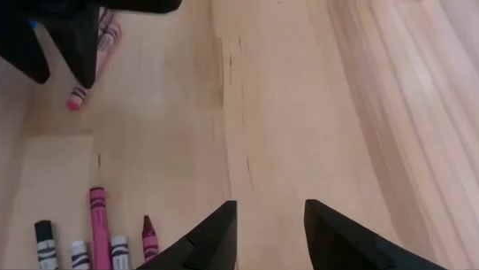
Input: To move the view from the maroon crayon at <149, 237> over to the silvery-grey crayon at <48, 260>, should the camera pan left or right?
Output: Left.
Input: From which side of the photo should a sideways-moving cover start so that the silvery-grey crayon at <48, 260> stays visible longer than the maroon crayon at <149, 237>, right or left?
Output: Right.
